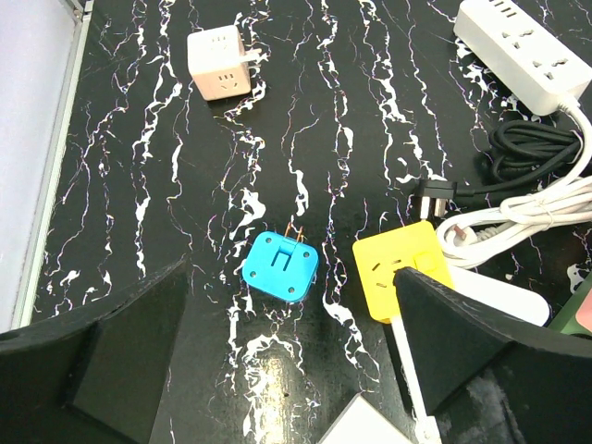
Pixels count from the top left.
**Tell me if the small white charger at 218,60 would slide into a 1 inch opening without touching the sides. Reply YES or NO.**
NO.

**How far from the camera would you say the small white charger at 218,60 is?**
0.385 metres.

